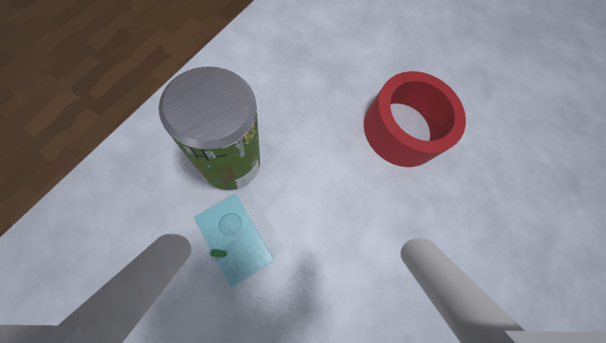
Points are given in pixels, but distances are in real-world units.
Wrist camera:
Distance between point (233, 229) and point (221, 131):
12.7 cm
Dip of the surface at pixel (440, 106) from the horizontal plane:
90°
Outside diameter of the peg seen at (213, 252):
0.6 cm
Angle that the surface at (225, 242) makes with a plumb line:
90°
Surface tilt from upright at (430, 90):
0°
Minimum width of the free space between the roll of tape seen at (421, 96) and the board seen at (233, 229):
16.8 cm
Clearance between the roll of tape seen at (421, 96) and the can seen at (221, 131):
13.4 cm
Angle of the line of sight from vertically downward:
20°
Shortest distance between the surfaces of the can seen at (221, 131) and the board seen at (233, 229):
0.6 cm
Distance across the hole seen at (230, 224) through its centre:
2.3 cm
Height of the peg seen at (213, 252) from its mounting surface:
5.2 cm
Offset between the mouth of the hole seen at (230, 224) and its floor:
0.6 cm
